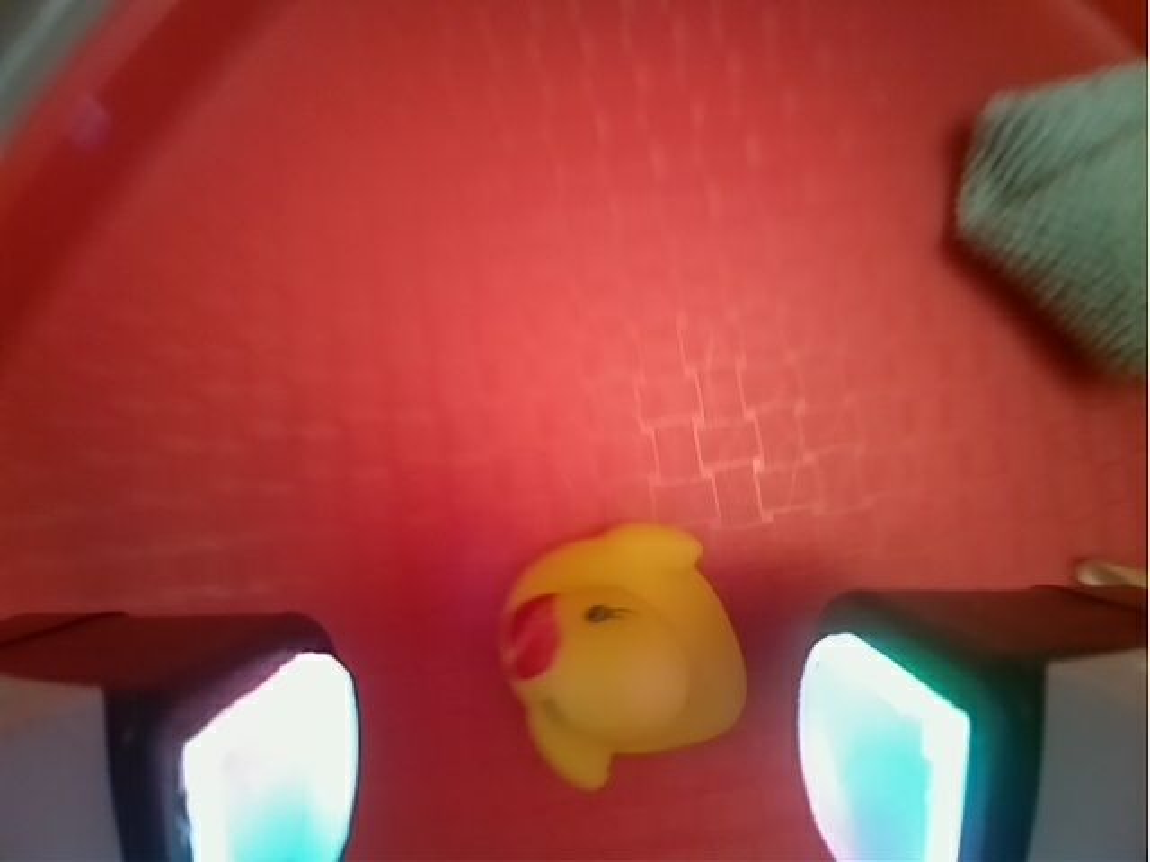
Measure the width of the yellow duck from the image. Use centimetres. 3.2
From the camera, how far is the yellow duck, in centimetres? 7.9
